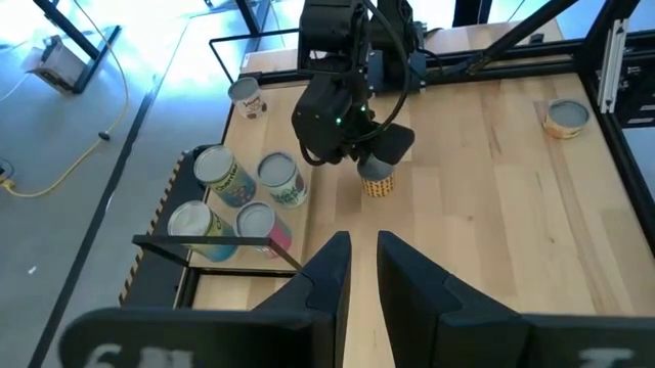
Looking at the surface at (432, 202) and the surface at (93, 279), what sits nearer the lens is the surface at (432, 202).
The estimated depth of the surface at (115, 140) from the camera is 207.9 centimeters.
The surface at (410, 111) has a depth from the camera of 68.5 centimeters.
